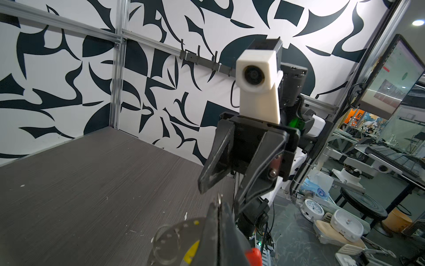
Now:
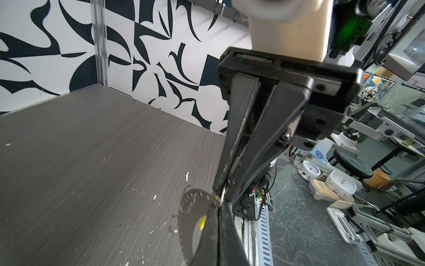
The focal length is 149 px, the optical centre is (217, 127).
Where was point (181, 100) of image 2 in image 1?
[183, 140]
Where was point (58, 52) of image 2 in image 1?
[80, 103]
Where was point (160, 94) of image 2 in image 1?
[164, 135]
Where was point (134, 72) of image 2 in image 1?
[142, 116]
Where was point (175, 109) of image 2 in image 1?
[177, 148]
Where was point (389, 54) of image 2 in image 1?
[361, 99]
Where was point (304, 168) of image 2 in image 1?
[307, 208]
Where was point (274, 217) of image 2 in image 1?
[277, 264]
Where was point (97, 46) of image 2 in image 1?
[113, 95]
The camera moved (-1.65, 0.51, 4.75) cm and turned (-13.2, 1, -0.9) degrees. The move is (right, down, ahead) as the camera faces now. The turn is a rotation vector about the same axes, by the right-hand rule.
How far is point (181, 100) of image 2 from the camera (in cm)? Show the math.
Same point in image 1: (183, 140)
Lens distortion: small
Without the rotation = (183, 140) rotated by (13.2, -1, 0.9) degrees = (180, 105)
Shift in y = 105 - 100 = 5 px, too small to triangulate
Depth by eye ≈ 75.2 cm
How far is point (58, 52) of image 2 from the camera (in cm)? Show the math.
Same point in image 1: (80, 103)
Lens distortion: small, but non-square pixels can throw off triangulation
Depth by eye ≈ 54.1 cm
